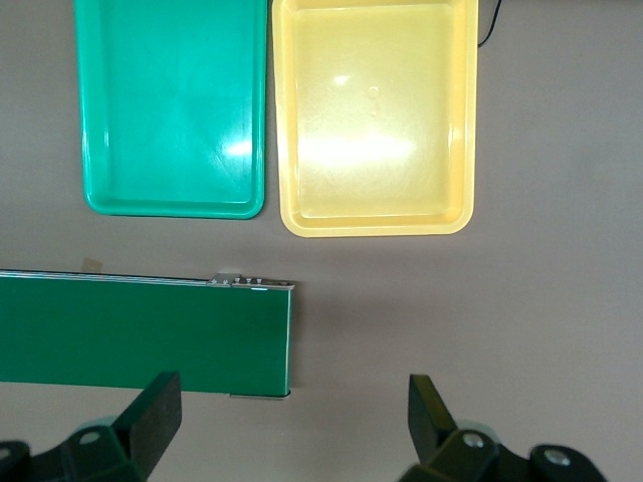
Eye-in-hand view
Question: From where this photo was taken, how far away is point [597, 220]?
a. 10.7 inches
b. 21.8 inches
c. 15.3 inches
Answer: b.

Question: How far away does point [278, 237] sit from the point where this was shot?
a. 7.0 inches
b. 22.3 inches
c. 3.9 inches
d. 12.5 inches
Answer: b.

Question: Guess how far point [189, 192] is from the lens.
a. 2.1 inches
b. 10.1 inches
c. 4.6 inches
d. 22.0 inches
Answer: d.

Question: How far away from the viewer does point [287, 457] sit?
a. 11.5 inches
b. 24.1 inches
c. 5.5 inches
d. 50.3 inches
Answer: b.

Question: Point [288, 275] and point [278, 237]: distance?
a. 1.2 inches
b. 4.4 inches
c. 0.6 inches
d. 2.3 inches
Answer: d.

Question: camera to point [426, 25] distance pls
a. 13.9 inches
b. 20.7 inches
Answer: b.

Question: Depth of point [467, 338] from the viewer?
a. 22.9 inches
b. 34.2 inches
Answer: a.

